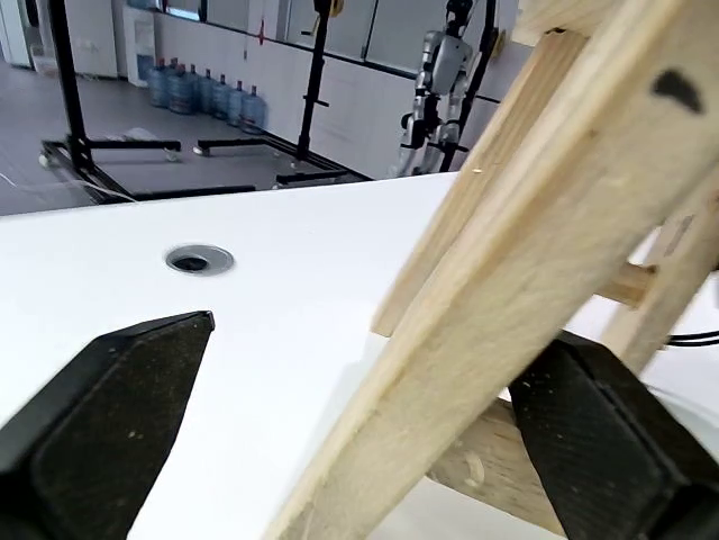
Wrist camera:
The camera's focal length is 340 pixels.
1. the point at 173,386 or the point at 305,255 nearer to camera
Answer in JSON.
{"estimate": "point at 173,386"}
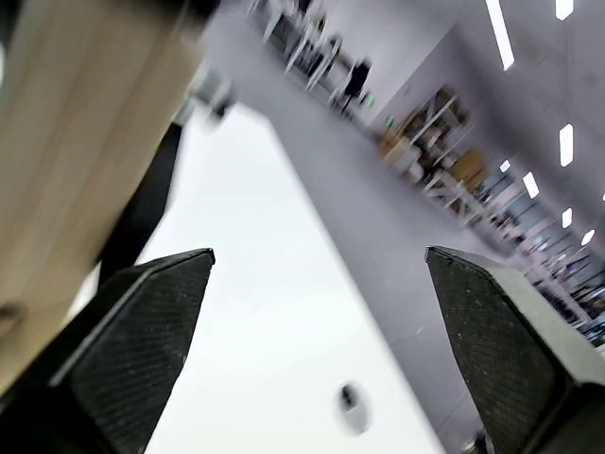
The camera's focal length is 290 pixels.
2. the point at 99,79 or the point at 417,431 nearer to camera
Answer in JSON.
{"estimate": "point at 99,79"}
